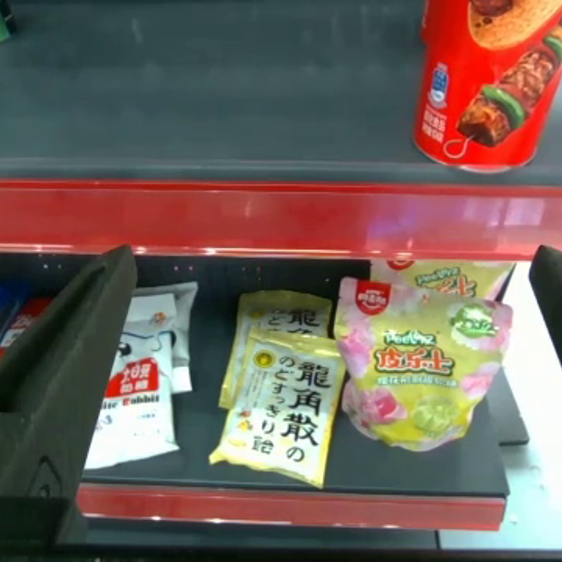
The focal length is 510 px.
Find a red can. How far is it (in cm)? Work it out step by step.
Position in the image: (495, 80)
Endpoints: (424, 76), (557, 87)
Apparent span = √((557 - 424)² + (87 - 76)²) = 133 px
Actual span ≈ 6.2 cm
Depth = focal length × actual span / apparent span = 510 × 6.2 / 133 = 23.8 cm
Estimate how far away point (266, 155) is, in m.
0.274
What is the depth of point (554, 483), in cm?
110.6
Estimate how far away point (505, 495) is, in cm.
58.8
